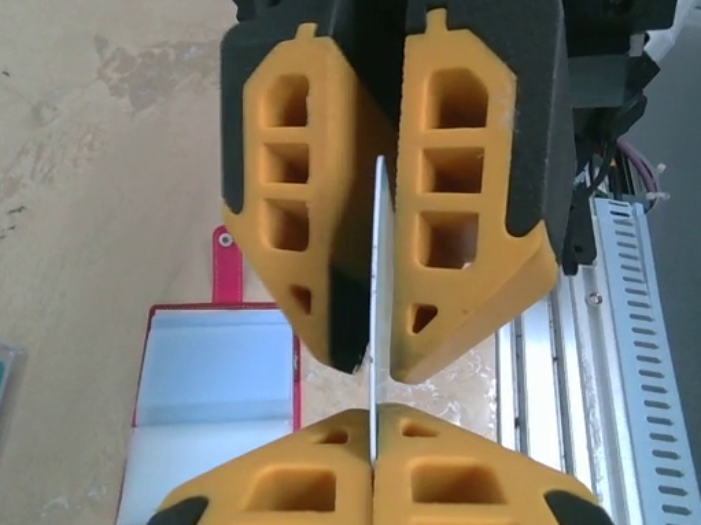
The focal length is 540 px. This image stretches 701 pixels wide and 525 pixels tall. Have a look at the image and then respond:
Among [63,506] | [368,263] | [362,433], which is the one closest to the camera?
[362,433]

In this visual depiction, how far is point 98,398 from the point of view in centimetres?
35.0

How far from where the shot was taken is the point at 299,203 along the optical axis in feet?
0.34

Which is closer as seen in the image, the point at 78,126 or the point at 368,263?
the point at 368,263

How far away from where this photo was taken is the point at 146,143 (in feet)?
1.50

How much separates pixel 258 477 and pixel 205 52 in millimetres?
525

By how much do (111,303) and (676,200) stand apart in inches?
18.65

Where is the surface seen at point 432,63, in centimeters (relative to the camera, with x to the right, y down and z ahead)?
(1.4, -3.3, 8.8)

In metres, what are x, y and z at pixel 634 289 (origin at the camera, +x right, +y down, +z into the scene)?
(0.223, 0.022, 0.413)

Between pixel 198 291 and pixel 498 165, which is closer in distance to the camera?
pixel 498 165

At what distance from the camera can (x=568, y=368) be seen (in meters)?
0.38

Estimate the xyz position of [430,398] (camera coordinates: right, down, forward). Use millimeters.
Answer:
(54, 91, 363)

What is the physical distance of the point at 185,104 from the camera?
0.48 meters

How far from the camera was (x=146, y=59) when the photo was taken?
511 mm

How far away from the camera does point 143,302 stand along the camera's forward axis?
0.39m

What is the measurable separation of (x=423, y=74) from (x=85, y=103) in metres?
0.47

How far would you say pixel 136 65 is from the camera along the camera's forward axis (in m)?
0.51

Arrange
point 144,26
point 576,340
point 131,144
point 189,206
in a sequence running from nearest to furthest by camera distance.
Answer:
point 576,340 → point 189,206 → point 131,144 → point 144,26

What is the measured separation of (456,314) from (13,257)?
0.41 m

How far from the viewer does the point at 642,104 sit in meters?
0.36

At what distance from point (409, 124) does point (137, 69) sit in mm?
492

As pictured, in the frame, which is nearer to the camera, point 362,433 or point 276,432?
point 362,433

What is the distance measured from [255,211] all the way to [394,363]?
0.04 m
